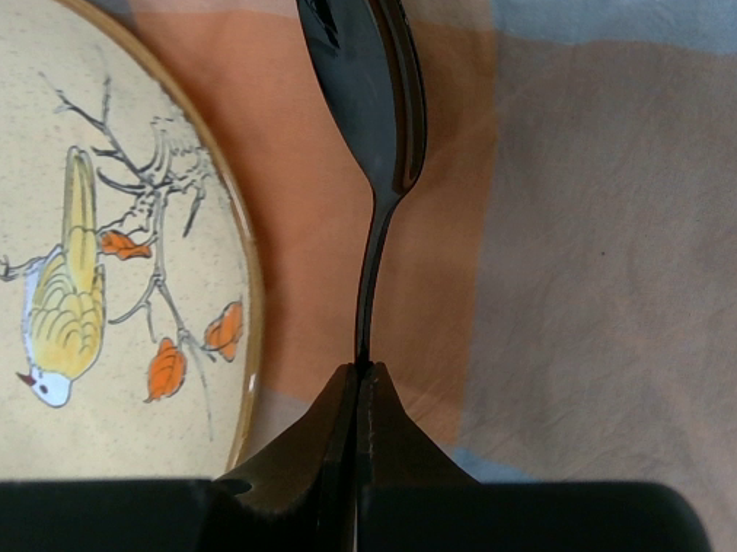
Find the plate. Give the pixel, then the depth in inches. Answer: (63, 222), 7.5 inches
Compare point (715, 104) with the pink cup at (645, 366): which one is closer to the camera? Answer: pink cup not visible
